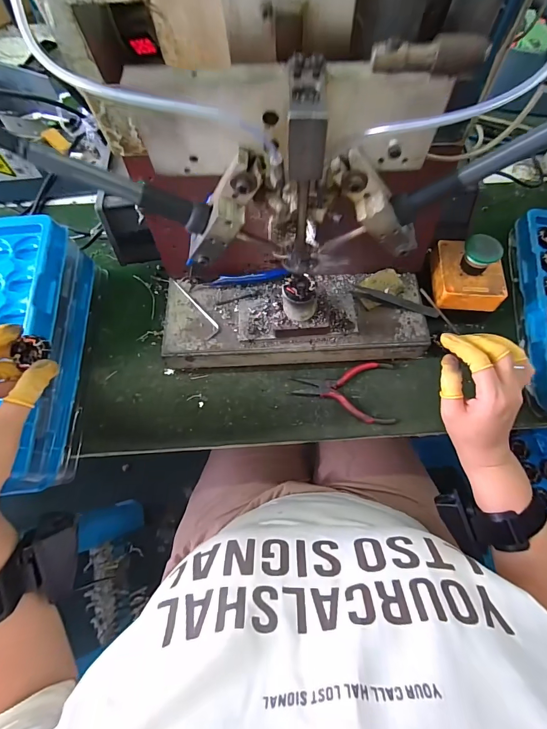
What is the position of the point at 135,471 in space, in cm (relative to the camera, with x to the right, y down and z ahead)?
(-41.4, 31.4, 116.4)

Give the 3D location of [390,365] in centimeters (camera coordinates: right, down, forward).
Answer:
(14.0, -0.1, 42.9)

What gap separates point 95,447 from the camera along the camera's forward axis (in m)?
0.430

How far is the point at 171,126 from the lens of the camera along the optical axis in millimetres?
206

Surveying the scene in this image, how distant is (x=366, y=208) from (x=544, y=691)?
30.0cm

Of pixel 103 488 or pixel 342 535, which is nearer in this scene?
pixel 342 535

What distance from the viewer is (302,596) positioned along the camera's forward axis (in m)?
0.271

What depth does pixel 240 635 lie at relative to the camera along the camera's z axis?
0.807 feet

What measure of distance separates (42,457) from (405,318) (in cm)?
39.4

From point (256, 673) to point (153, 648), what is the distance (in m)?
0.068

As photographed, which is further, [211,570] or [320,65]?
[211,570]

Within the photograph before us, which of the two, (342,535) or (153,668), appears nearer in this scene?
(153,668)

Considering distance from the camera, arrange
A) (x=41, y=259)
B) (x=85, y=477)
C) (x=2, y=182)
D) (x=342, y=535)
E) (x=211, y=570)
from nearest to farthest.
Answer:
(x=211, y=570) < (x=342, y=535) < (x=41, y=259) < (x=2, y=182) < (x=85, y=477)

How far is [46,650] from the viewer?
342 mm

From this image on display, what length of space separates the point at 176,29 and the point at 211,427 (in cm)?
35.3

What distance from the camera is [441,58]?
0.170 metres

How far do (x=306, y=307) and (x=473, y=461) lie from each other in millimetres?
233

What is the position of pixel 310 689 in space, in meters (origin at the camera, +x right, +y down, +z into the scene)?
(0.021, 0.174, 0.218)

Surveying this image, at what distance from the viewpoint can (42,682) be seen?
33.8cm

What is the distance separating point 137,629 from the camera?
26.8cm

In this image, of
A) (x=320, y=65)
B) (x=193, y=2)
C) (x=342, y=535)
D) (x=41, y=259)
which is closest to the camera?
(x=320, y=65)

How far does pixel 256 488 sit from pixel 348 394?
220mm

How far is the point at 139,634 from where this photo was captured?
0.862 feet
